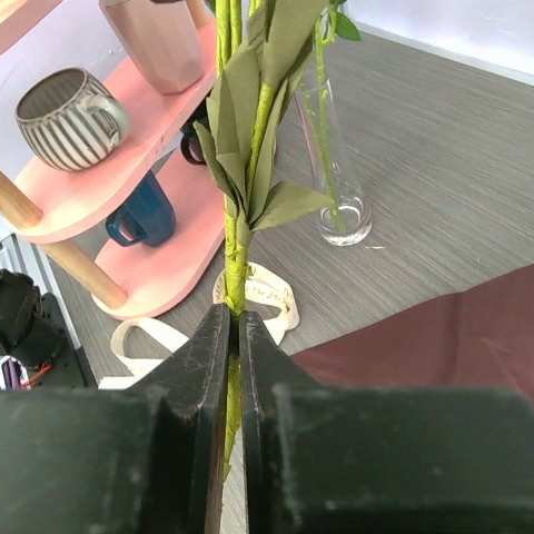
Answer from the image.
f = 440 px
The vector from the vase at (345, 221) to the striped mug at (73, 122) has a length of 319 millimetres.
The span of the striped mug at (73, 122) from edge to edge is 97 millimetres.
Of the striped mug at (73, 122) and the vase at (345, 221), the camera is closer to the striped mug.
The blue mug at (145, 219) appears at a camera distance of 557 millimetres.
